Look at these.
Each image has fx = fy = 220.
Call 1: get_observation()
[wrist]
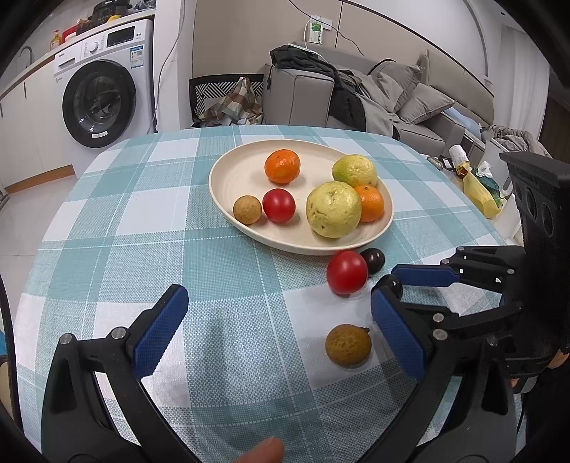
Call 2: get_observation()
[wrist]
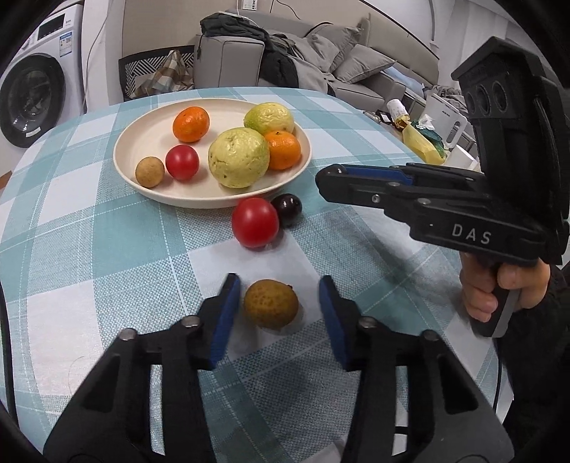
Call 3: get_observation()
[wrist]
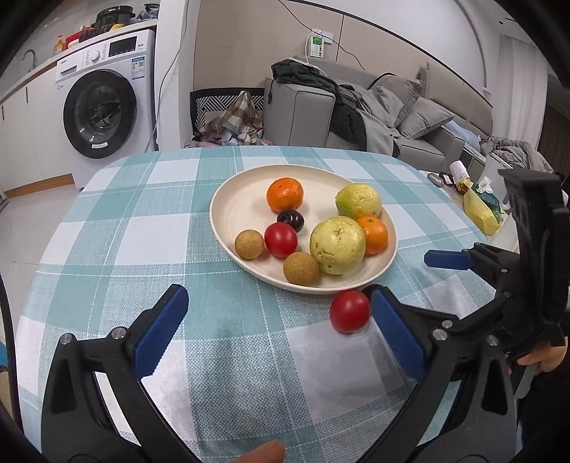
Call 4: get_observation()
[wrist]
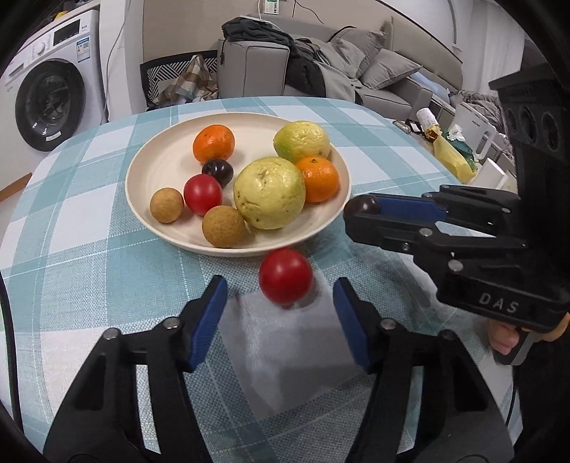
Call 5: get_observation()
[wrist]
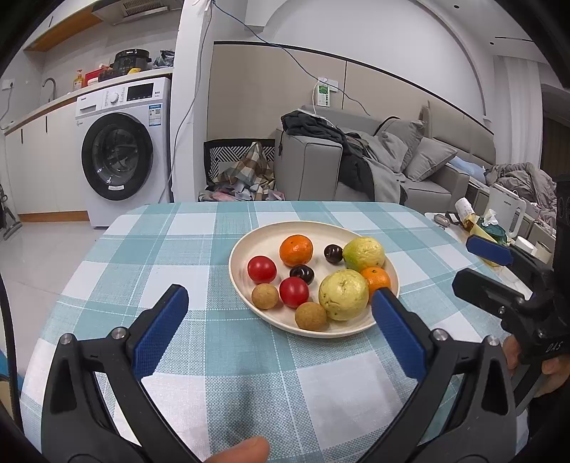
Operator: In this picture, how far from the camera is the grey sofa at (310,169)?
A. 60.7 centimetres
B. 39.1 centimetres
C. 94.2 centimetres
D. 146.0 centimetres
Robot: C
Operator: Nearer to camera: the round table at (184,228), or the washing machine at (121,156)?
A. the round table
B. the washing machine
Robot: A
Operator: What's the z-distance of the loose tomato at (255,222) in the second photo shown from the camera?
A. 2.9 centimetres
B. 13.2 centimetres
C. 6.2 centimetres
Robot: B
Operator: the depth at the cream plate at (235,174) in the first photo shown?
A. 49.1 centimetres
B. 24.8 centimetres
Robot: B
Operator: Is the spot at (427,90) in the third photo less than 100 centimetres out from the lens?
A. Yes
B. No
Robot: B
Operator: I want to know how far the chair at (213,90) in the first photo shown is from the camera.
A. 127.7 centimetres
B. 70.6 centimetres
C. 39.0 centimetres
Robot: A
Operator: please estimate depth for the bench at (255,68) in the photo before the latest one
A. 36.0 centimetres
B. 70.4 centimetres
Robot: B
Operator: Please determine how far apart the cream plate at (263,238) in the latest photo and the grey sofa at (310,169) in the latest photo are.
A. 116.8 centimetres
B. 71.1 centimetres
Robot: B
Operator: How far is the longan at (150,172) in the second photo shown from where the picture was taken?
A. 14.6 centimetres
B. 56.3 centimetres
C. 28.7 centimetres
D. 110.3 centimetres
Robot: A
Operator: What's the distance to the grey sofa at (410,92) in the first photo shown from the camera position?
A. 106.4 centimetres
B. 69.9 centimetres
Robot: A
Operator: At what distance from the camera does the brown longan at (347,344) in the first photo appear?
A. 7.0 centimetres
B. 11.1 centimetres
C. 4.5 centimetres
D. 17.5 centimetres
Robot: B
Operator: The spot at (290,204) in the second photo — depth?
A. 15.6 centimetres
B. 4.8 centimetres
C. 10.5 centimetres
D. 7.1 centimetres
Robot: A
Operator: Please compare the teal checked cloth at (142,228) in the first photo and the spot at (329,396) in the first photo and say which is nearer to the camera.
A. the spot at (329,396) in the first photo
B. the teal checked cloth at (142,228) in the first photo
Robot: A
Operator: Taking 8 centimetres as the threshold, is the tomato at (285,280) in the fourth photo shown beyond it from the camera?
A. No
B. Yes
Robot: B
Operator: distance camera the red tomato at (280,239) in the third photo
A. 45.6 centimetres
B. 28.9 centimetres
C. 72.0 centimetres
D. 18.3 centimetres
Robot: D
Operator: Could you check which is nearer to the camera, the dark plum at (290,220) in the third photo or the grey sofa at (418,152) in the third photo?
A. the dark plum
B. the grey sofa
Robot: A
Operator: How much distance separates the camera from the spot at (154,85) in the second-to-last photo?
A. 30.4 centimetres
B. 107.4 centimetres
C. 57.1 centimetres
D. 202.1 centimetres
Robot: B
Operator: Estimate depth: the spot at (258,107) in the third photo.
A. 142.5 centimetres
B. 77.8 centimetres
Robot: A
